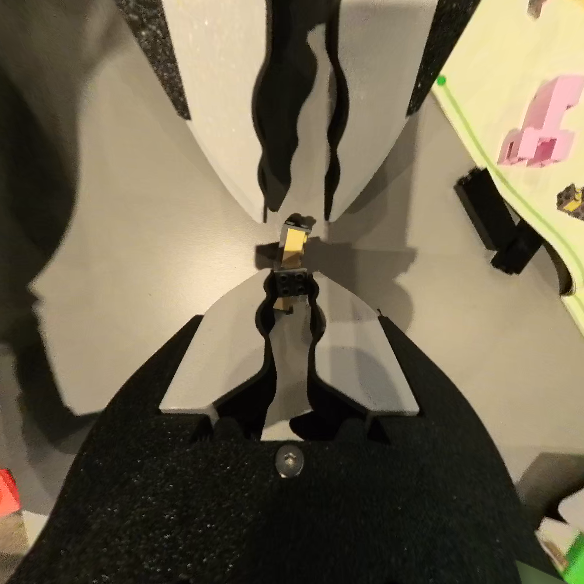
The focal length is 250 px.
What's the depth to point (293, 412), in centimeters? 19.6
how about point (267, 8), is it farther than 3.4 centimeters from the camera yep
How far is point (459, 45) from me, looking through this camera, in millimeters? 127
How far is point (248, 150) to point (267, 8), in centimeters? 3.7
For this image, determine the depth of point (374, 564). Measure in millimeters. 38
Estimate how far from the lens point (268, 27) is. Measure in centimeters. 6.7
